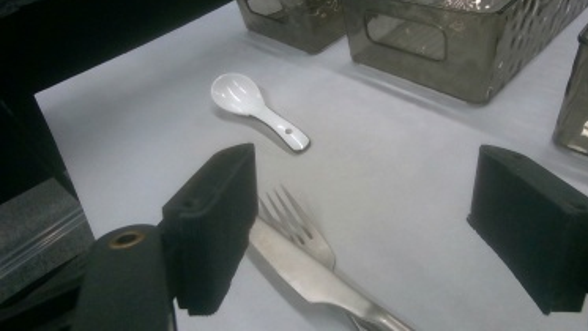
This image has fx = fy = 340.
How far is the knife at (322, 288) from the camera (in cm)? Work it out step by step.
Physical size: about 1.7 cm
Edge pixels: (313, 301), (333, 274)
Apparent size = sqrt((333 - 313)^2 + (301 - 274)^2) = 34 px
Distance from the camera = focal length * physical size / apparent size = 340 * 1.7 / 34 = 17.0 cm
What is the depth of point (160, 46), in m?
0.487
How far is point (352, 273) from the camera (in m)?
0.195
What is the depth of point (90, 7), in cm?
96.1
